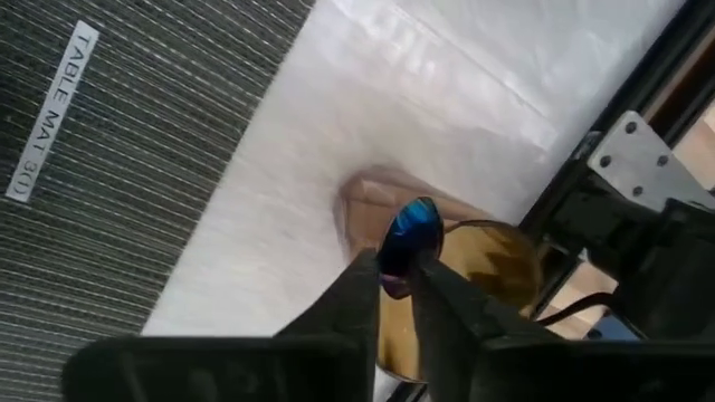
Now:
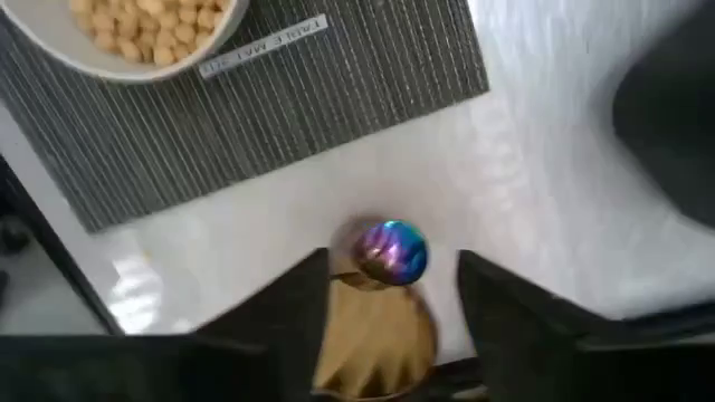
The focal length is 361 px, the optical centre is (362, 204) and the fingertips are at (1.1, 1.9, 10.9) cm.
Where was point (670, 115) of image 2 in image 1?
out of view
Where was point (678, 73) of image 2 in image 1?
out of view
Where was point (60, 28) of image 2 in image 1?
out of view
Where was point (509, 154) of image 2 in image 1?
[399, 27]
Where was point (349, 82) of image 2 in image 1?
[182, 76]
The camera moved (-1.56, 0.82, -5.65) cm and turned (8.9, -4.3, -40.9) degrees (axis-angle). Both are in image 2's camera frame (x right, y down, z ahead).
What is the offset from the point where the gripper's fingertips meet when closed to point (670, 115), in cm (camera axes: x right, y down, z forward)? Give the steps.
Same point in image 1: out of view, so can't triangulate
Estimated depth: about 19.8 cm
Right of the camera: about 17.1 cm
Down from the camera: about -4.9 cm
From the fingertips = (right, down, depth) - fingertips = (17.1, -4.9, 19.8) - (1.1, 1.9, 10.9) = (16.0, -6.8, 8.9) cm
Between the fingers? no
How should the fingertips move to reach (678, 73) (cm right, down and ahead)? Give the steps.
Same point in image 1: out of view, so can't triangulate
Estimated depth: about 19.9 cm
Right of the camera: about 17.6 cm
Down from the camera: about -7.3 cm
From the fingertips = (right, down, depth) - fingertips = (17.6, -7.3, 19.9) - (1.1, 1.9, 10.9) = (16.5, -9.2, 9.0) cm
Between the fingers? no
